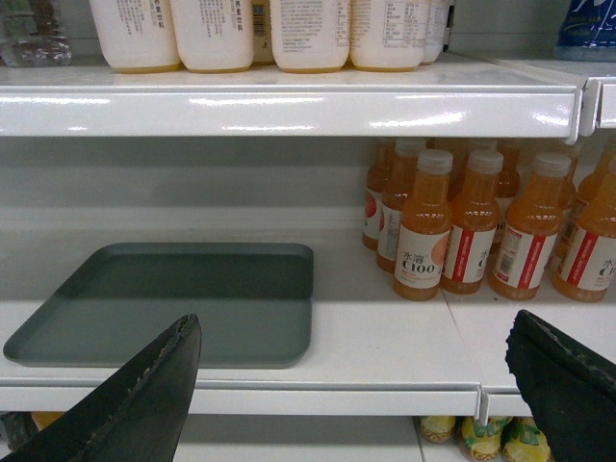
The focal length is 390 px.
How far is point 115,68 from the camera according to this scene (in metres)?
0.33

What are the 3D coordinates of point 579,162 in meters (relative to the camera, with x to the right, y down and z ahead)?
(0.373, -0.106, 0.536)

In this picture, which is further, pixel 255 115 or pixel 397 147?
pixel 397 147

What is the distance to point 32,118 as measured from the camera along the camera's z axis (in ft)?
0.83

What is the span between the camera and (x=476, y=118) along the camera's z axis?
0.824 ft

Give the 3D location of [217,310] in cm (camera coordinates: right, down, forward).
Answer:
(-12.5, 9.4, 49.4)

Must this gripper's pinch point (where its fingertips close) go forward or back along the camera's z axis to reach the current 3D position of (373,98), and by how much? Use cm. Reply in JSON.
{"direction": "forward", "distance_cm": 14.6}

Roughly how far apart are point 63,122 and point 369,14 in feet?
0.77

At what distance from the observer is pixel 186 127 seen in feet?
0.83

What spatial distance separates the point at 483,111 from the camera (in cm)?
24.9

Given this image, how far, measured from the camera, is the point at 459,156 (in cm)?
49.7

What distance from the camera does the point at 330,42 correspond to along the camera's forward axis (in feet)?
0.97

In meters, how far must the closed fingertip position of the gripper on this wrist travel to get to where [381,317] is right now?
0.40

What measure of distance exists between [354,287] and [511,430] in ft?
1.05

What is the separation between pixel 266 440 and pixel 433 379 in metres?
0.37

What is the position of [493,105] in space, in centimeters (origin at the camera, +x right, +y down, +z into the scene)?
(11.6, -8.6, 24.8)

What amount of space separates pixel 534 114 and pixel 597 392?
0.23 m

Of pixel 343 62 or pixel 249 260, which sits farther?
pixel 249 260

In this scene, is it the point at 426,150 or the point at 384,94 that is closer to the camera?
the point at 384,94

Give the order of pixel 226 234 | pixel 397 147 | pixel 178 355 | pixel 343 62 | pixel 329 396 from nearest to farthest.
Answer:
pixel 178 355, pixel 343 62, pixel 329 396, pixel 397 147, pixel 226 234

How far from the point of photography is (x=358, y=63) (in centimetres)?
31.6

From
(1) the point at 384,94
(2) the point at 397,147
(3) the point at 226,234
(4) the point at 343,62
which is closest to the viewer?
(1) the point at 384,94

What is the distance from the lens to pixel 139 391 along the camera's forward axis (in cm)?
7.1

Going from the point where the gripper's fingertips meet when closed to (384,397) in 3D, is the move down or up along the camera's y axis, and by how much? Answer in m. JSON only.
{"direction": "down", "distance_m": 0.142}

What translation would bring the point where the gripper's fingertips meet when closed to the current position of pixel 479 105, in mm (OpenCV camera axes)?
(98, -109, 146)

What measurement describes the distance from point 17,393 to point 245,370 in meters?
0.24

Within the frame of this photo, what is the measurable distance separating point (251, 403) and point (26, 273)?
0.43 meters
